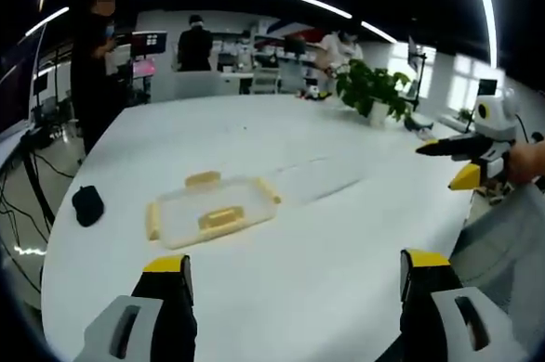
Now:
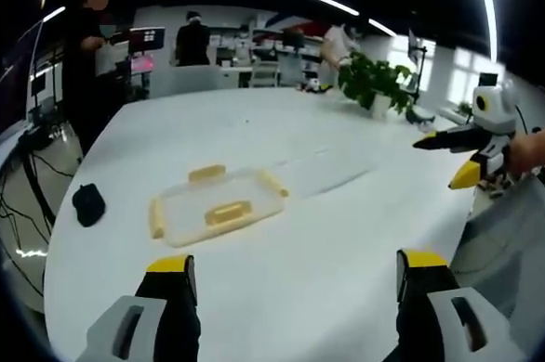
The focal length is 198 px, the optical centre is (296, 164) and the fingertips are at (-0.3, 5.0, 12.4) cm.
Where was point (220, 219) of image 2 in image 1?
[214, 223]
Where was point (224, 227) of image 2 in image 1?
[218, 231]
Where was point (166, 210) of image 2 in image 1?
[163, 213]
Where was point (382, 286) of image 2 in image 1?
[380, 292]
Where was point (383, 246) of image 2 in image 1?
[381, 254]
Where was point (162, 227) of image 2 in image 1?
[157, 230]
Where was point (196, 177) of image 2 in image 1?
[193, 182]
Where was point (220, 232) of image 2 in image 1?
[215, 236]
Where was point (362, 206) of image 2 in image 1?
[358, 213]
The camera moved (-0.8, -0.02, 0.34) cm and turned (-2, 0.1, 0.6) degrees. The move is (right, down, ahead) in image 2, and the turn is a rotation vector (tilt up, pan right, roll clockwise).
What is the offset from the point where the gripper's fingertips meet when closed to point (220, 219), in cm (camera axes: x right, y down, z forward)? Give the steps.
Same point in image 1: (214, 223)
Lens distortion: small
Without the rotation = (214, 223) rotated by (2, -0.1, -0.6) degrees = (215, 216)
Disparity in x = 215 - 220 = -5 px, too small to triangulate
Depth ~ 21.3 cm
Right of the camera ~ -8.8 cm
Down from the camera ~ 6.4 cm
Offset = (right, down, depth) - fingertips = (-8.8, 6.4, 21.3) - (-0.3, 5.0, 12.4) = (-8.5, 1.4, 8.9) cm
Between the fingers? no
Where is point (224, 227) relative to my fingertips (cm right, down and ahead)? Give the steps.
Same point in image 1: (218, 231)
Lens distortion: small
Without the rotation = (218, 231) rotated by (2, -0.1, -0.6) degrees = (219, 224)
Disparity in x = 219 - 224 = -5 px, too small to triangulate
Depth ~ 21.7 cm
Right of the camera ~ -8.5 cm
Down from the camera ~ 7.6 cm
Offset = (right, down, depth) - fingertips = (-8.5, 7.6, 21.7) - (-0.3, 5.0, 12.4) = (-8.2, 2.6, 9.3) cm
Between the fingers? no
